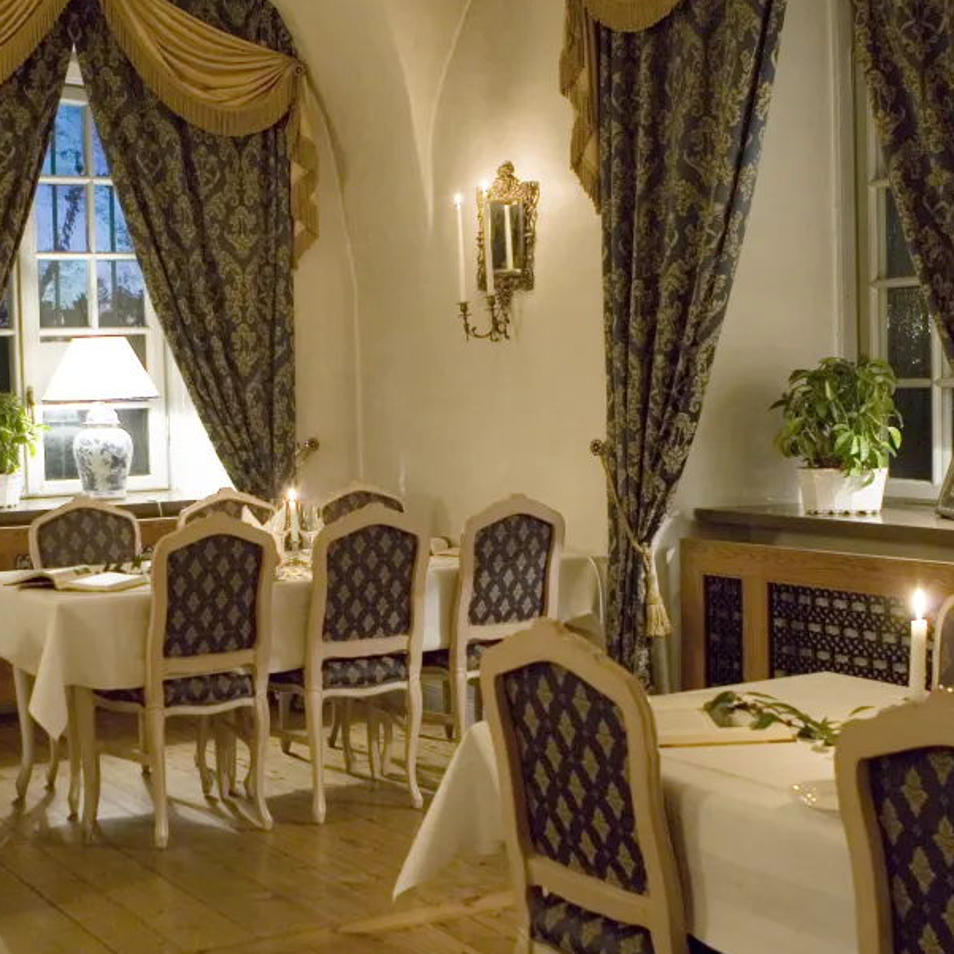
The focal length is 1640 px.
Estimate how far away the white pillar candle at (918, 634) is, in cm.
272.1
